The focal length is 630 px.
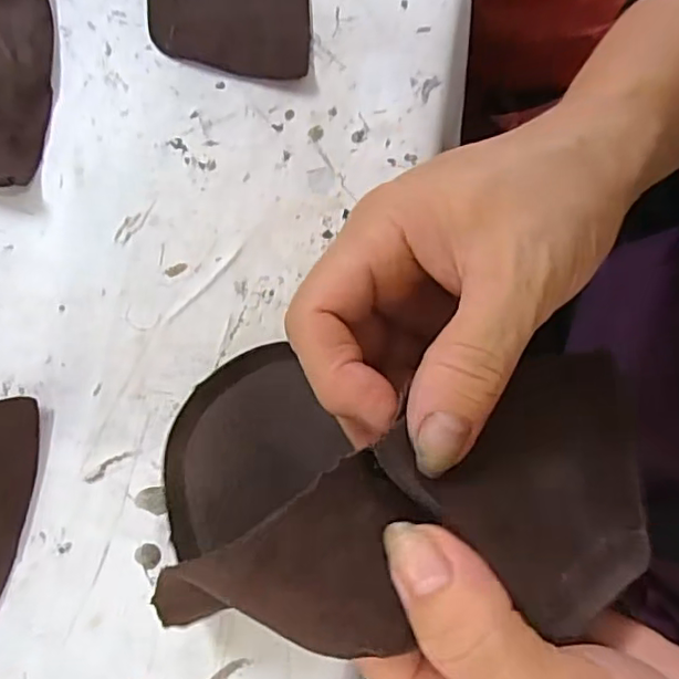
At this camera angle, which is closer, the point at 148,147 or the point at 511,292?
the point at 511,292

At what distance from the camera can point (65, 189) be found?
0.272 meters

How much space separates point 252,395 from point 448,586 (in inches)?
4.60

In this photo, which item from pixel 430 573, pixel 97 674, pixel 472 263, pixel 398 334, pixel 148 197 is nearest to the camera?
pixel 430 573

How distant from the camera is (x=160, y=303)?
0.865 feet

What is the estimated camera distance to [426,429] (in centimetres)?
16.5

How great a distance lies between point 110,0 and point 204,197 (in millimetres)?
110

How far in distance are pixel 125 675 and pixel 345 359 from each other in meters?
0.158

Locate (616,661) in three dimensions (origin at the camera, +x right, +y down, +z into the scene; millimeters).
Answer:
(67, 79, 156)

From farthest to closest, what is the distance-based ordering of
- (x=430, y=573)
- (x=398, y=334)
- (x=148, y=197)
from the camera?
(x=148, y=197) > (x=398, y=334) > (x=430, y=573)

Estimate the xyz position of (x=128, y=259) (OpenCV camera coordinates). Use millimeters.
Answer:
(-90, -34, 267)

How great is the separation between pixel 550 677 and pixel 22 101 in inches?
11.46

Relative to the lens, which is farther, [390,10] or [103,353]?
[390,10]

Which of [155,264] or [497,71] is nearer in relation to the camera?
[155,264]

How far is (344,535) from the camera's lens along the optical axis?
0.154 metres

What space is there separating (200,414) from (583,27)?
0.609 meters

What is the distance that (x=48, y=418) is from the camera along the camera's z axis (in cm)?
25.3

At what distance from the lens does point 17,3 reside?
0.931 ft

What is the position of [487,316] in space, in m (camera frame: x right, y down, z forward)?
(0.038, -0.006, 0.165)

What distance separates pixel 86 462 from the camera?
251 mm

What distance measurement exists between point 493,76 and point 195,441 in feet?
2.037

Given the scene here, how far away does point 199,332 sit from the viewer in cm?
26.2

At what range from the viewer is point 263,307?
26.4 centimetres
